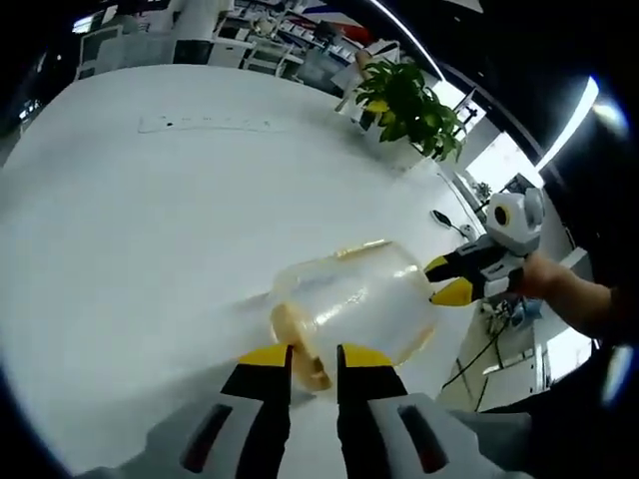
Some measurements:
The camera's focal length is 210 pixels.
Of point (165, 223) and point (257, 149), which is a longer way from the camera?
point (257, 149)
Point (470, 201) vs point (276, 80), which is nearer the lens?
point (276, 80)
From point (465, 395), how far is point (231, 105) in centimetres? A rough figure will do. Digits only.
263
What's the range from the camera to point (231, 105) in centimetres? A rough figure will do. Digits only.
38
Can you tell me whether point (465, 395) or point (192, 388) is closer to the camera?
point (192, 388)
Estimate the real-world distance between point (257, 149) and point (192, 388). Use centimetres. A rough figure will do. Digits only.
35
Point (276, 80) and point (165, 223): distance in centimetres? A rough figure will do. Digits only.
86
